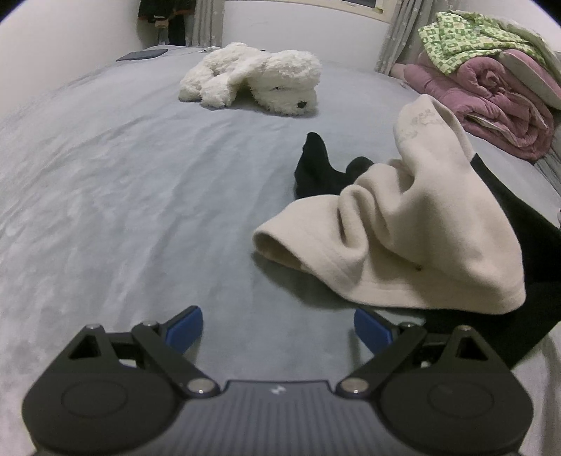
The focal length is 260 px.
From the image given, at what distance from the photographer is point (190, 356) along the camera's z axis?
0.14m

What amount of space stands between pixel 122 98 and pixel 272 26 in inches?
81.86

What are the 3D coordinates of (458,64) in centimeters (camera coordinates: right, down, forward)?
(60.3, -61.5, 55.5)

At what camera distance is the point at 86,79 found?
647 millimetres

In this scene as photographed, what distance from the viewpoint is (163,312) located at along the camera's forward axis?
0.15 meters

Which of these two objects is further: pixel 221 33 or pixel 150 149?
pixel 221 33

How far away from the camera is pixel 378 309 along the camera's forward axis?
0.570 ft

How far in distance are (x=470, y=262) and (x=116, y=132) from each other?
449 millimetres

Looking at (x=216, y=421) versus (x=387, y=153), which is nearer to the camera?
(x=216, y=421)

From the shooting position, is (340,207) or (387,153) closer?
(340,207)

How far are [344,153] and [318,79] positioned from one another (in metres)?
0.17

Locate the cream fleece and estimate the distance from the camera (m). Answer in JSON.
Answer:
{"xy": [413, 246], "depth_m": 0.159}

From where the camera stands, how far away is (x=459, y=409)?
42 millimetres

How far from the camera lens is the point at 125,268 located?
169 mm

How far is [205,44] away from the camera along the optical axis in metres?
1.76

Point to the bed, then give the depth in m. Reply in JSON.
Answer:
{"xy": [123, 210], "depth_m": 0.208}

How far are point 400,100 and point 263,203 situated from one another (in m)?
0.74

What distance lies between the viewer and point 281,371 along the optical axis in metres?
0.14

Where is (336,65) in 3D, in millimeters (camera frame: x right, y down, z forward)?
(270, -847, 982)
